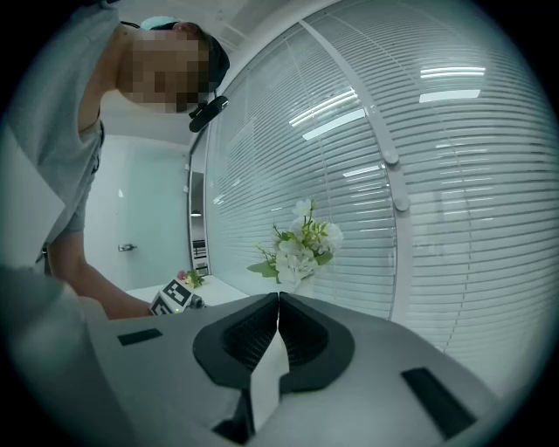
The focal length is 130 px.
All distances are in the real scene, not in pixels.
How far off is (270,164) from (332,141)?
0.252m

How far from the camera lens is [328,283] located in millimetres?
352

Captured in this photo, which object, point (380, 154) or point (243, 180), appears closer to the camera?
point (380, 154)

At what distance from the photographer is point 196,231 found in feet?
5.856

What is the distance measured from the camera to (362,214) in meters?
0.290

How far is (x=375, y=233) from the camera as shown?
0.269 metres

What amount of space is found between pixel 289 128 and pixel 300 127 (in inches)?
1.98

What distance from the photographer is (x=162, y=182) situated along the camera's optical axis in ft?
4.433

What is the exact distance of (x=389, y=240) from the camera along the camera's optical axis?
0.247 m

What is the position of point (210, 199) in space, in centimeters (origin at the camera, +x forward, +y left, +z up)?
(88.5, 50.3, 17.2)

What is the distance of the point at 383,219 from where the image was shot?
25.5cm

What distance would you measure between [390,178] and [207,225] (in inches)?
41.73

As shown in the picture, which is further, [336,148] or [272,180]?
[272,180]

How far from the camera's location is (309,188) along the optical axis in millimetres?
388

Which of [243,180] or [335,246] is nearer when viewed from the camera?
[335,246]

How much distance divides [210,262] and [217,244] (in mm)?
207

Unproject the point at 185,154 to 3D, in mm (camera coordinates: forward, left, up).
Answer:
(1586, 1412, 1033)

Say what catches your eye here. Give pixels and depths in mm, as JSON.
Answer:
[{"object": "flowers", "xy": [301, 249], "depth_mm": 180}]
